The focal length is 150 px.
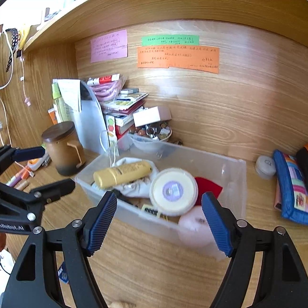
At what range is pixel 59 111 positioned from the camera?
0.337m

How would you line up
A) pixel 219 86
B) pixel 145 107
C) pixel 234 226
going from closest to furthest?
pixel 234 226 < pixel 219 86 < pixel 145 107

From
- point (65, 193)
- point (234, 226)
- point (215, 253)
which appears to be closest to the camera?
point (234, 226)

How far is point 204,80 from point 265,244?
33.5 centimetres

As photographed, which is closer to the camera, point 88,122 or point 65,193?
point 65,193

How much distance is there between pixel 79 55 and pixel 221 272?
676mm

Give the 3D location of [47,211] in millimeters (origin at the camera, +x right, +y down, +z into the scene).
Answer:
(-229, 121, 235)

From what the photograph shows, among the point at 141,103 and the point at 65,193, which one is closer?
the point at 65,193

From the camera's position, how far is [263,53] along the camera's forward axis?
0.624ft

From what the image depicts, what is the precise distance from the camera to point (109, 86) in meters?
0.325

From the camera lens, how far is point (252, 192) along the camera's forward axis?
261 mm

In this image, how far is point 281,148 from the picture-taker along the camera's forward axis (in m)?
0.276

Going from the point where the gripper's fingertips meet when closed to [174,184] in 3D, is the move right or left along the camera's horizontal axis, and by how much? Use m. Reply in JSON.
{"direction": "right", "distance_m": 0.024}

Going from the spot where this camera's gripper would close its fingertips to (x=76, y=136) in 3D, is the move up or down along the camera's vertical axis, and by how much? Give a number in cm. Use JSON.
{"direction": "up", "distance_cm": 8.1}

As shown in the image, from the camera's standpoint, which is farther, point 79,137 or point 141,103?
point 79,137

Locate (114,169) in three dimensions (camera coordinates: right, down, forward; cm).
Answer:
(-6.5, 2.5, 23.5)

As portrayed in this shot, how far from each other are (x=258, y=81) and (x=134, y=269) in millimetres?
426

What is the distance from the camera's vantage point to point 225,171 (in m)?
0.256

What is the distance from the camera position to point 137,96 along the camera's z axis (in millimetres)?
346

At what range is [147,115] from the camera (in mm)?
335

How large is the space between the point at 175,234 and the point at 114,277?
11.5 cm

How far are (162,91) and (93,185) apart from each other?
10.99 inches

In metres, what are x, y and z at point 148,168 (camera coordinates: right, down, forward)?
(-0.011, 0.027, 0.264)

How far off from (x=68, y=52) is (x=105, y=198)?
0.531m

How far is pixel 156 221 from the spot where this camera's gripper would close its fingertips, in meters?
0.050

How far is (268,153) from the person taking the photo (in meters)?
0.305

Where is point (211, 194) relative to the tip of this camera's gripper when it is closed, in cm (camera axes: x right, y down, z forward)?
(3.9, -0.9, -2.5)
